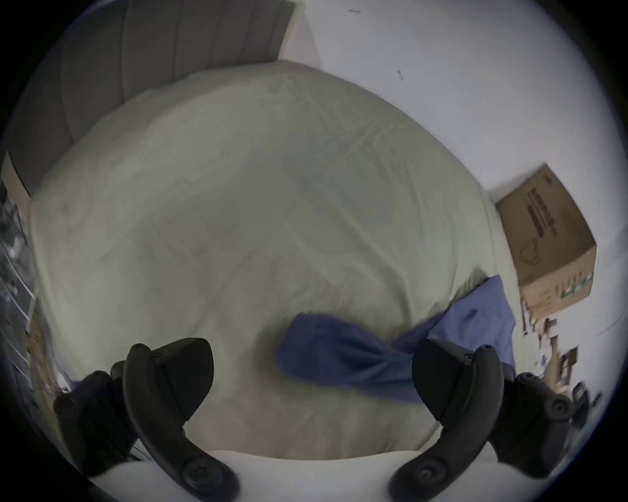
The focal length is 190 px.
(1) What is the direct line distance between the spot at pixel [330, 324] and the spot at pixel [409, 263] (inches)?
Solution: About 5.4 in
(2) Range to the spot at pixel [435, 117] (inches)?
Solution: About 24.7 in
(3) Please report the distance between the lens and the spot at pixel [444, 305]. Give it in inches.
Solution: About 8.4 in
(4) How far is the spot at pixel [409, 263] from where the picture was taken (inches)?
Solution: About 8.6 in
